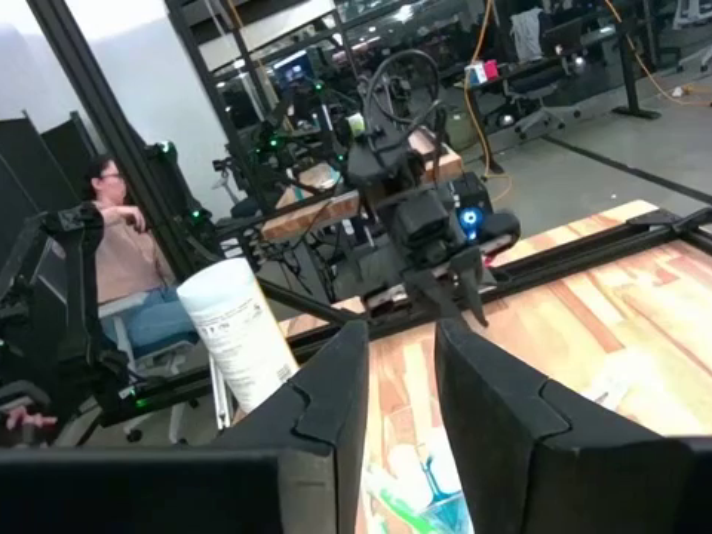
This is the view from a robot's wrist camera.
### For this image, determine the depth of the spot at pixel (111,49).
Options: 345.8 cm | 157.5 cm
345.8 cm

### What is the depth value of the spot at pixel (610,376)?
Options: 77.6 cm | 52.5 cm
52.5 cm

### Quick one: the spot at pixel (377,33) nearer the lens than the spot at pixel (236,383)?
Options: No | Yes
No

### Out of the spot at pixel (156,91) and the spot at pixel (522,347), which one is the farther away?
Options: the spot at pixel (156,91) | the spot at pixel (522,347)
the spot at pixel (156,91)

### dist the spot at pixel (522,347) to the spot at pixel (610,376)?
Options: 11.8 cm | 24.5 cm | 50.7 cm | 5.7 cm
11.8 cm

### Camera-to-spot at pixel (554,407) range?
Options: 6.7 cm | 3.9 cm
6.7 cm

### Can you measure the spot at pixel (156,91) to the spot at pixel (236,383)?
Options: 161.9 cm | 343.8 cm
343.8 cm

